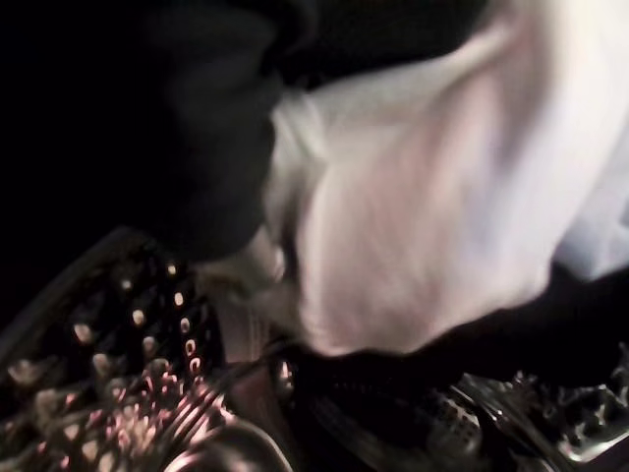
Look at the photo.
lens-to-point 222,80 distance: 3 inches
depth order point 210,106 vs point 238,266 - farther: Point 238,266
point 208,235 distance from viewpoint: 4 inches
